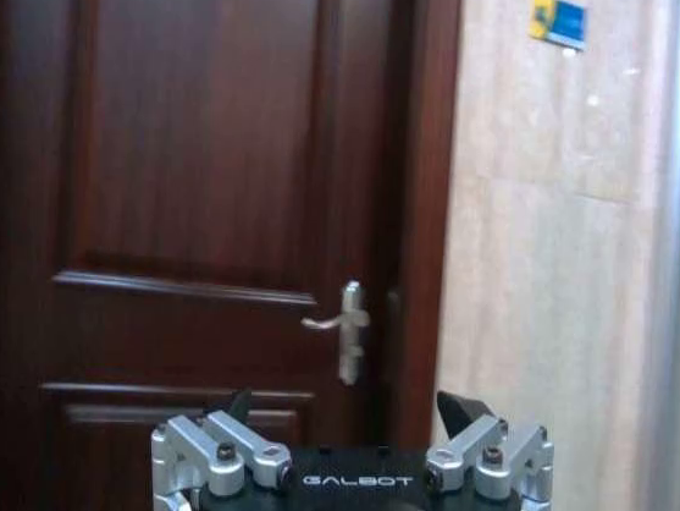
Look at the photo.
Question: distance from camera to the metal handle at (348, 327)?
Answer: 74.2 centimeters

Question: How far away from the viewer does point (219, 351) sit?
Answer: 69.4 centimeters

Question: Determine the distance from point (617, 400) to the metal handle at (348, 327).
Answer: 57.1 centimeters

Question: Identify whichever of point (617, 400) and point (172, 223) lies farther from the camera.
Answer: point (617, 400)

